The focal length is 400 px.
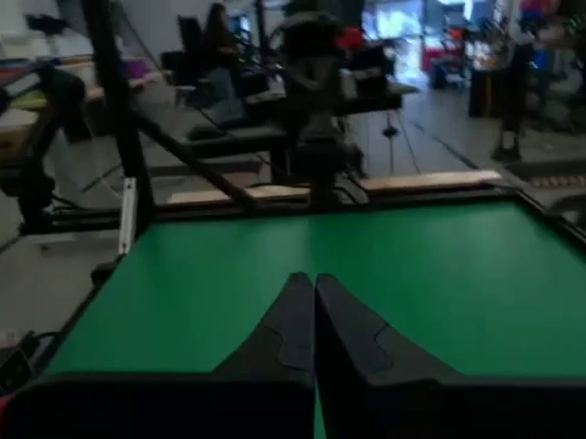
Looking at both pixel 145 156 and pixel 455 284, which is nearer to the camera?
pixel 455 284

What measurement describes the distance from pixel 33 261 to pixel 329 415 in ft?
9.01

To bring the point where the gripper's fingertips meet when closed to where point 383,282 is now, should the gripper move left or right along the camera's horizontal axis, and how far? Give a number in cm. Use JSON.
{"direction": "right", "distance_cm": 12.2}

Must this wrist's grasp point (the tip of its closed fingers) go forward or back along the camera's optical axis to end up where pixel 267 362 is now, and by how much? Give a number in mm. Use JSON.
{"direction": "back", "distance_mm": 49}

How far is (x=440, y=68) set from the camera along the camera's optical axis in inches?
182.33

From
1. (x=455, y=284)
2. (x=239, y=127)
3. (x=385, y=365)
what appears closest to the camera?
(x=385, y=365)

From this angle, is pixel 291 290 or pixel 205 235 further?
pixel 205 235

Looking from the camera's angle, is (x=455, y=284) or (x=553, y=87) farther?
(x=553, y=87)

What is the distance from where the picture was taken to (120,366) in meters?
0.44

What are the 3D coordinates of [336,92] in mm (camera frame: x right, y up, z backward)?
(54, 160, -501)

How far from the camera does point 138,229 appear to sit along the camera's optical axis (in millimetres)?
751

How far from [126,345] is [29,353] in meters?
0.10

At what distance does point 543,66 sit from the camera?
12.670 ft

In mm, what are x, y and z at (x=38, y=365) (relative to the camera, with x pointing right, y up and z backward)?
(-291, -167, -433)

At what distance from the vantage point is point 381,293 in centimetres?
53.6

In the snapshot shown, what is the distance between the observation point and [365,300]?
1.721 ft

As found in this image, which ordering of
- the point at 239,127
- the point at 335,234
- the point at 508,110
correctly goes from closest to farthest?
the point at 335,234 < the point at 239,127 < the point at 508,110

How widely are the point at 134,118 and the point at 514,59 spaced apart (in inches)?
156.10

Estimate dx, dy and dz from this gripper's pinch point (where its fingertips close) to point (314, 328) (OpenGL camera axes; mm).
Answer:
(0, -3, 30)

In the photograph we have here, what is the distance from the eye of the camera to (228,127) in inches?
45.81

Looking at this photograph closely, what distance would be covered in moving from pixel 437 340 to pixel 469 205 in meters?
0.40

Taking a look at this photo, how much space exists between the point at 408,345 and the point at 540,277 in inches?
22.57

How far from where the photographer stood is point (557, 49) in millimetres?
3803

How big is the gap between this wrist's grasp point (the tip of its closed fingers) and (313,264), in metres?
0.51

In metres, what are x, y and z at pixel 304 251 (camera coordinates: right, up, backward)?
(0.018, -0.053, -0.650)

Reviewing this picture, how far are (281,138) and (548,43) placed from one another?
12.541 ft

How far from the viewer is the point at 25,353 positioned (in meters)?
0.42
